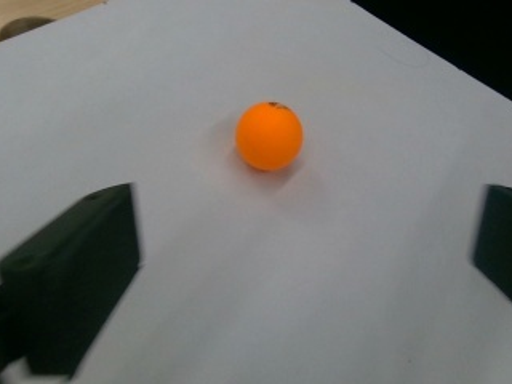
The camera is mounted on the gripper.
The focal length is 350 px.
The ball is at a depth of 19.3 cm.
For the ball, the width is 4.1 cm.
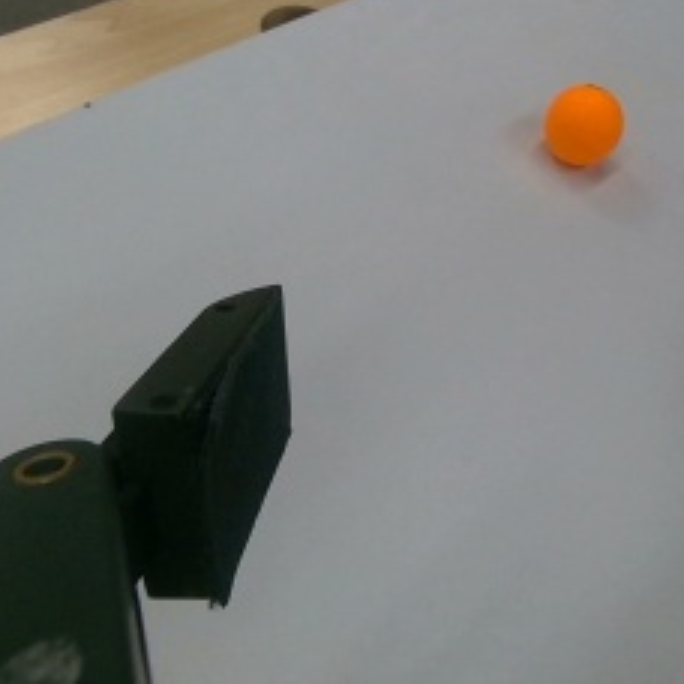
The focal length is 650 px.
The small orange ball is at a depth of 32.1 cm.
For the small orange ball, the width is 3.6 cm.
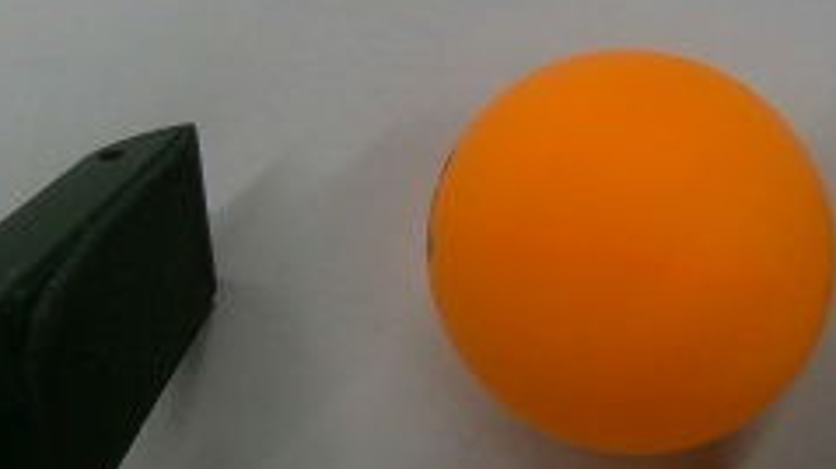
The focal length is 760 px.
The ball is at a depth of 6.4 cm.
